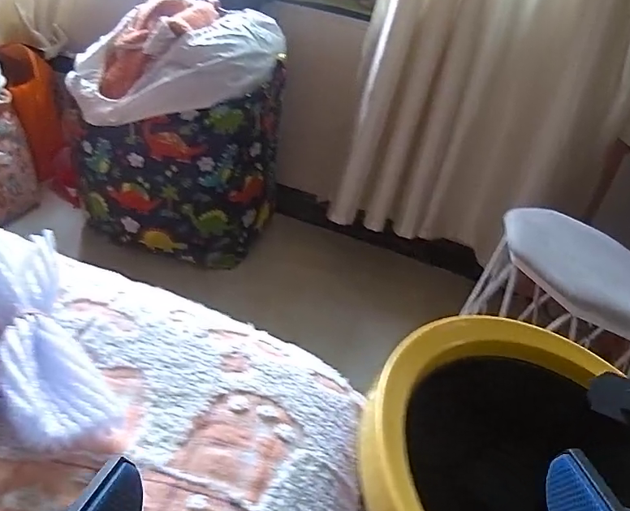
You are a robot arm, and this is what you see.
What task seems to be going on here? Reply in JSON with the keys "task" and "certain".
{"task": "possibly moving the fluffy white item near the yellow-rimmed container", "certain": false}

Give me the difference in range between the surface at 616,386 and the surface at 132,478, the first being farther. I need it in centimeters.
7.8

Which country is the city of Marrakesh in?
Morocco

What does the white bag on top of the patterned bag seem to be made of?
It seems to be made of thin plastic.

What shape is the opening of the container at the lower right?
The opening is round.

